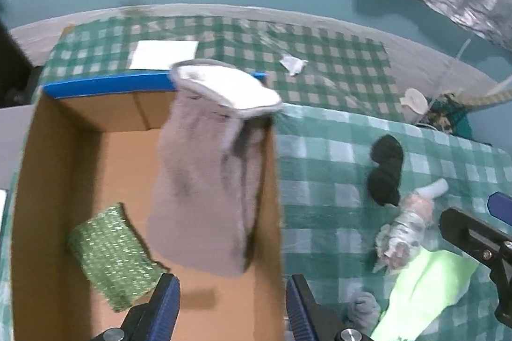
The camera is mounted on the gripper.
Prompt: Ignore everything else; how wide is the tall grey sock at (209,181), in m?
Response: 0.090 metres or so.

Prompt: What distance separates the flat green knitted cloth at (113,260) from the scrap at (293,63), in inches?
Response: Straight line: 29.1 inches.

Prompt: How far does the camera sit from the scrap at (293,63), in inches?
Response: About 29.8 inches.

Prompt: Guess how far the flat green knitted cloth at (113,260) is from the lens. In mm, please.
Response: 290 millimetres or so.

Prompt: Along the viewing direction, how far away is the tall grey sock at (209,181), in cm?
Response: Its depth is about 24.0 centimetres.

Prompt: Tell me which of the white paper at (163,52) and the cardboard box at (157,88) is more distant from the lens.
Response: The white paper lies farther out.

